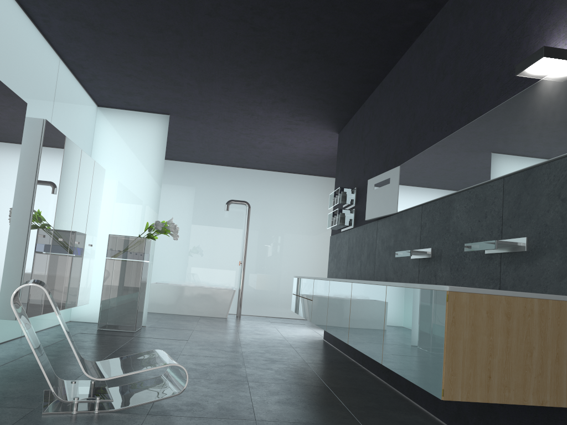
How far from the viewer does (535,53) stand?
283 centimetres

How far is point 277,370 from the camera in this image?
556cm

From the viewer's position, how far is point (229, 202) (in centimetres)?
1192

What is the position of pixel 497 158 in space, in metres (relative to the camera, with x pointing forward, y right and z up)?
(3.44, 1.50, 0.45)

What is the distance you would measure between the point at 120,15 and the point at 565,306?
5.18 m

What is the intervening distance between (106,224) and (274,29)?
4804mm

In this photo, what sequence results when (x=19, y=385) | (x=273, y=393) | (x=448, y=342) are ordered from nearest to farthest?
(x=448, y=342), (x=19, y=385), (x=273, y=393)

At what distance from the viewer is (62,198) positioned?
624 centimetres

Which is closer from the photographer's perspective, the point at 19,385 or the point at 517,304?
the point at 517,304

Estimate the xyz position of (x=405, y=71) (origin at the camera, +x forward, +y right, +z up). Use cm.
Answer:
(570, 142, 176)

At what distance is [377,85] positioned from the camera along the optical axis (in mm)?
6787

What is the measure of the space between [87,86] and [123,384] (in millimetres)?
5277

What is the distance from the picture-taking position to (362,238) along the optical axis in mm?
6761

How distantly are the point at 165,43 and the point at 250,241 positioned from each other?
7142mm

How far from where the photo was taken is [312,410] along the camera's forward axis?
3.98 meters

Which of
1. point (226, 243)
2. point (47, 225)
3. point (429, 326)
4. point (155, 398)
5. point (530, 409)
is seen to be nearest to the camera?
point (429, 326)

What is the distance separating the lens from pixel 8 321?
5920 mm

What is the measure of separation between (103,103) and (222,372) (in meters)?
5.59

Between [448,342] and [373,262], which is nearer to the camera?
[448,342]

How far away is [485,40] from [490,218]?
1.46 m

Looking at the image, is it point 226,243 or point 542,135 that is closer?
point 542,135

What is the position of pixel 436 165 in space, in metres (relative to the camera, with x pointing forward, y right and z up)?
(4.47, 1.39, 0.52)

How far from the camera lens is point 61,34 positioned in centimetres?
605
